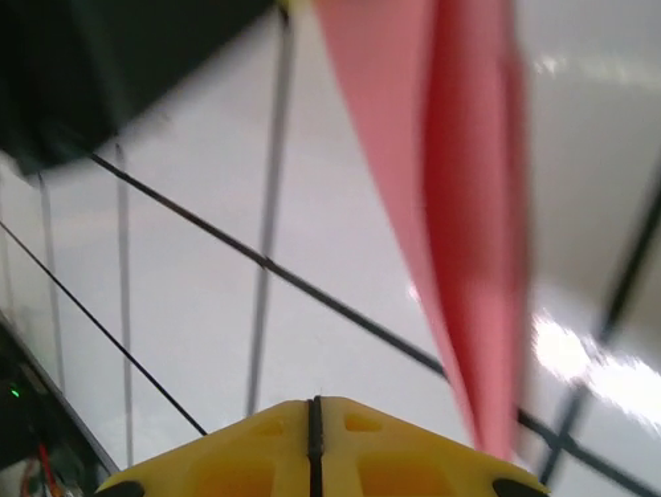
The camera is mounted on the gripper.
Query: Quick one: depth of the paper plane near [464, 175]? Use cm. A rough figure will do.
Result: The depth is 12 cm.
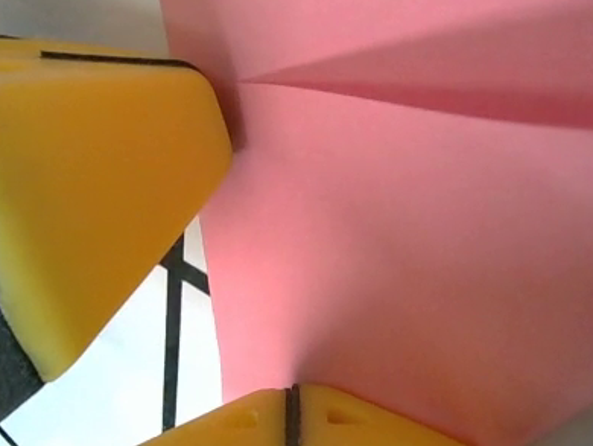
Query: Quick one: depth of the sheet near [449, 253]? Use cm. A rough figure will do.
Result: The depth is 7 cm.
